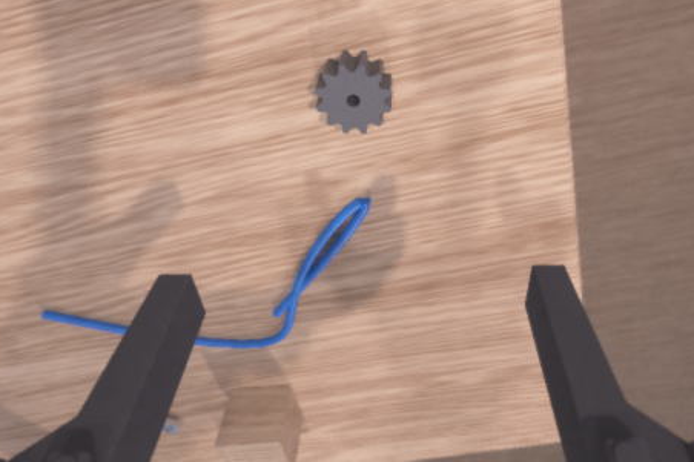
**How far ahead of the fingertips is the spot at (34,367), measured along the gripper's pointing direction (metres)?**
Roughly 0.122 metres.

**Looking at the image, is the cube situated on the gripper's left or right?**
Left.

**Is the gear positioned less than 0.05 metres from the arm's fingertips? Return a boolean.**
False

**What is the forward (approach-axis) distance from the jaw tips to the cube (metres)?**
Roughly 0.091 metres.

**For alignment with the spot at (103,154), would you move the gripper left or right?**
Left.

